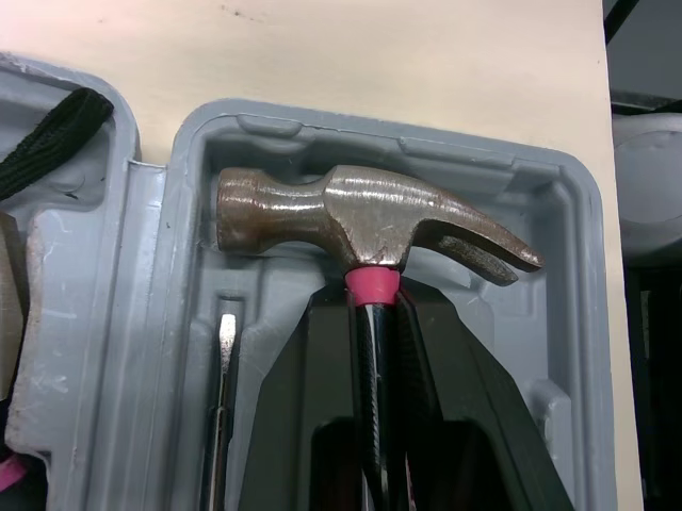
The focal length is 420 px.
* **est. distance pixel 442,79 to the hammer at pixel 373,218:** 67 mm.
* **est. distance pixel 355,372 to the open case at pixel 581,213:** 92 mm.
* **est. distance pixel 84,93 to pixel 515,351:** 134 mm.
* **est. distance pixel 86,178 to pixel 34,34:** 49 mm.
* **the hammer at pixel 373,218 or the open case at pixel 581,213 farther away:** The open case.
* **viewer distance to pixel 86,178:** 106 mm.
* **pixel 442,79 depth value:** 134 mm.
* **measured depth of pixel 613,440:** 112 mm.
